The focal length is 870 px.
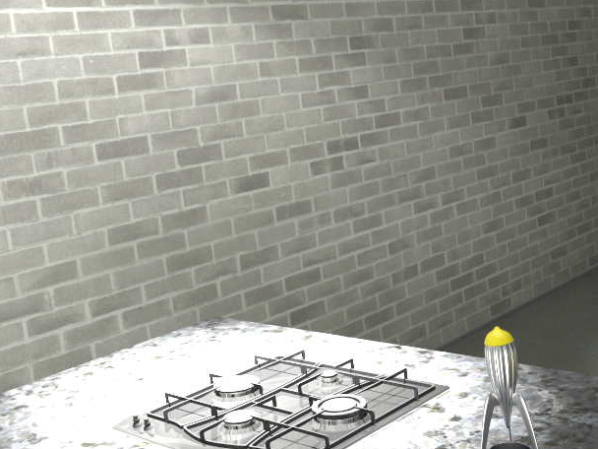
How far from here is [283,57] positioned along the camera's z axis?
4211 mm

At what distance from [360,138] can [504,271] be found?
1639 millimetres

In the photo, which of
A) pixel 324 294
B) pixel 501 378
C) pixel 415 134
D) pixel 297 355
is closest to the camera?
pixel 501 378

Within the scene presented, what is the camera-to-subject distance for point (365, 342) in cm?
220

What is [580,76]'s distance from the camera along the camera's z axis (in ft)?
21.0

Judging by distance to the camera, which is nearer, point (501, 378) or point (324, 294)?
point (501, 378)

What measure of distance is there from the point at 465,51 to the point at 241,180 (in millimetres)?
2016

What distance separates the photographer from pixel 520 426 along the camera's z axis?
5.25 feet

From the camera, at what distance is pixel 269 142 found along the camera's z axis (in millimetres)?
4155

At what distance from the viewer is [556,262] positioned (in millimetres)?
6181

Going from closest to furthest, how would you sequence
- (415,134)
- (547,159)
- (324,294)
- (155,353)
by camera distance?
(155,353) < (324,294) < (415,134) < (547,159)

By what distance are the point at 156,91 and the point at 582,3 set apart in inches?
157

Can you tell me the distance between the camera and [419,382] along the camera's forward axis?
1.84 meters

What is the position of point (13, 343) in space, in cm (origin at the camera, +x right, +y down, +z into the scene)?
(-106, 44, 325)

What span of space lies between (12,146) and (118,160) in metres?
0.47

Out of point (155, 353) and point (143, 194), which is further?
point (143, 194)

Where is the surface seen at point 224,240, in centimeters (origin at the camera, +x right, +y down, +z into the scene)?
(-34, 7, 397)

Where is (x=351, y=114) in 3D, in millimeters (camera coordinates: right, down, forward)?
(277, -579, 4580)

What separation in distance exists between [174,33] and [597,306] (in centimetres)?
337

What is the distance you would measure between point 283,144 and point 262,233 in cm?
45

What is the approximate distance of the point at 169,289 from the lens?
3.76 metres

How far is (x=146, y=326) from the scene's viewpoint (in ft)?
12.1

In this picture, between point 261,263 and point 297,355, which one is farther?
point 261,263
